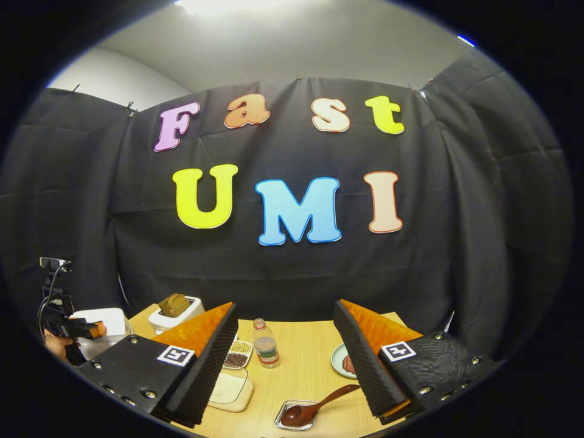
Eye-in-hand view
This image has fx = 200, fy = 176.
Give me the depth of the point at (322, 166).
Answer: ~86.4 centimetres.
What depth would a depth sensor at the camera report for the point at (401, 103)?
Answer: ~88.8 centimetres.
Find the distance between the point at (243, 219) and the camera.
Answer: ~86.1 centimetres.
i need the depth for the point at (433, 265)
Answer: ~79.0 centimetres.
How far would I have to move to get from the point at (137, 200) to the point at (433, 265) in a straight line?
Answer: ~159.1 centimetres.
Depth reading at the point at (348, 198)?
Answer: ~84.9 centimetres.
